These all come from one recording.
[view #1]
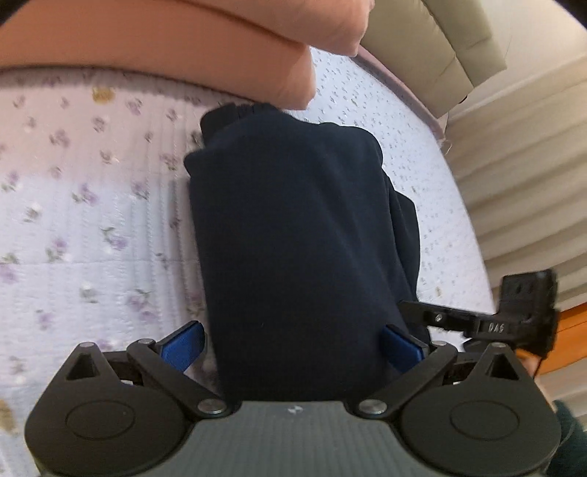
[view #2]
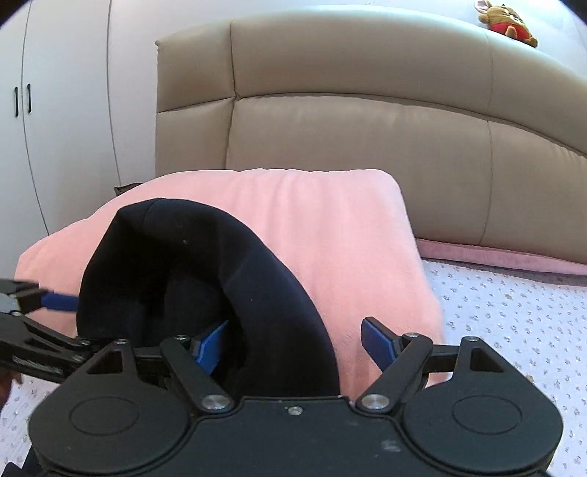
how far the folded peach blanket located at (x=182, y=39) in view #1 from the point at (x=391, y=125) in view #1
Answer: 23.0 inches.
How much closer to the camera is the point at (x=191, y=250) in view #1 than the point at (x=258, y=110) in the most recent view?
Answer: 20.7 inches.
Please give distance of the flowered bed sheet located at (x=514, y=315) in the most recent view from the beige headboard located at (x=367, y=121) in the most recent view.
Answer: 22.1 inches.
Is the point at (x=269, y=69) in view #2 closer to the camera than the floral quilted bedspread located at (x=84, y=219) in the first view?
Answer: No.
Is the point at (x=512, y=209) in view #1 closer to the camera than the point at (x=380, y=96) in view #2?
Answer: No.
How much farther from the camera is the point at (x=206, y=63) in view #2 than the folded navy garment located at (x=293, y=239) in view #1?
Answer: 20.5 inches.
